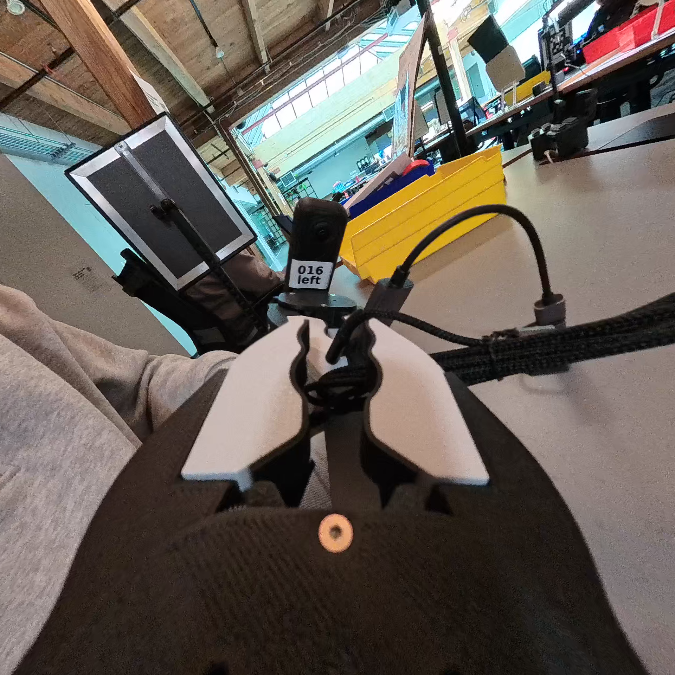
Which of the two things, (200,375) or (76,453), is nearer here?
(76,453)

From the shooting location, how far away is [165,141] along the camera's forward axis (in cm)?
63.1

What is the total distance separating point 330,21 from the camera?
473.3 centimetres

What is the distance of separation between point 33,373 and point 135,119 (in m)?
1.971

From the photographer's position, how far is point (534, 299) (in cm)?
27.1

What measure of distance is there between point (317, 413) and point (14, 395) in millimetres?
246

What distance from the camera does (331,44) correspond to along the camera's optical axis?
4979mm

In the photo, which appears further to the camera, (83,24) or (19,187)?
(19,187)

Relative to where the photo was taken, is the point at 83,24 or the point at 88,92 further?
the point at 88,92

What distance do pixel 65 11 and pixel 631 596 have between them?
8.251 ft

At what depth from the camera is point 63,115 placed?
12.266 feet

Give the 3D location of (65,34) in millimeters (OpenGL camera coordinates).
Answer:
(-1342, 1498, -1399)

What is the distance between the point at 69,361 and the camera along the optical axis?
0.297 metres

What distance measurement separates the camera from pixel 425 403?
83mm

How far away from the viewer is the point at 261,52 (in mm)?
4429

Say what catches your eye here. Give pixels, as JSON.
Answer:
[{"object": "black braided cable", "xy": [547, 350]}]

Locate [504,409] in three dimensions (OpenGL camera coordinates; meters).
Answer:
(0.115, -0.049, -0.195)

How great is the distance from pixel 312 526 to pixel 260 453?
0.023 meters
